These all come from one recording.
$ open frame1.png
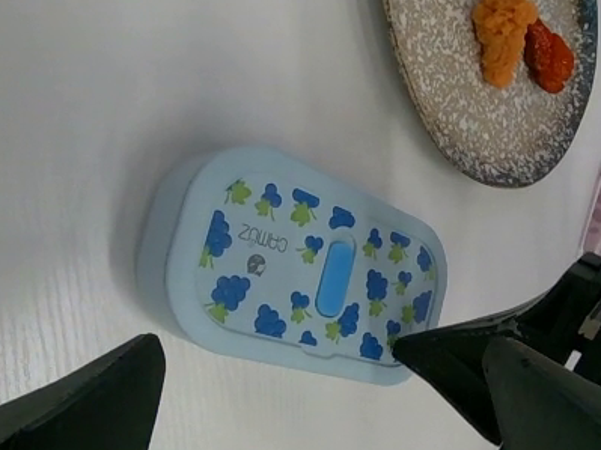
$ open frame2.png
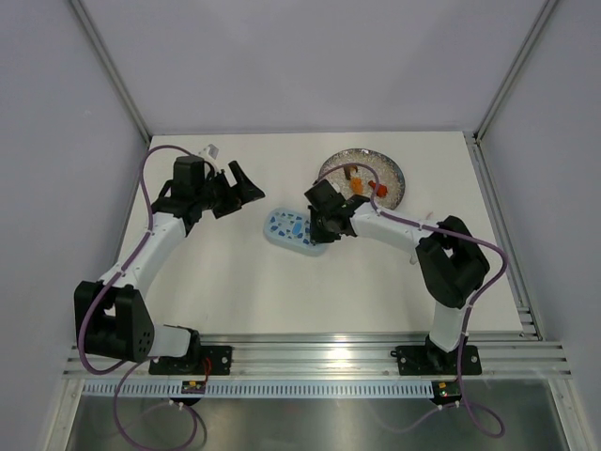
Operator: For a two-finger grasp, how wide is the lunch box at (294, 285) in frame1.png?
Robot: 3.9 inches
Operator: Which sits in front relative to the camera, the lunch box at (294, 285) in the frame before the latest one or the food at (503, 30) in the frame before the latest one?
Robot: the lunch box
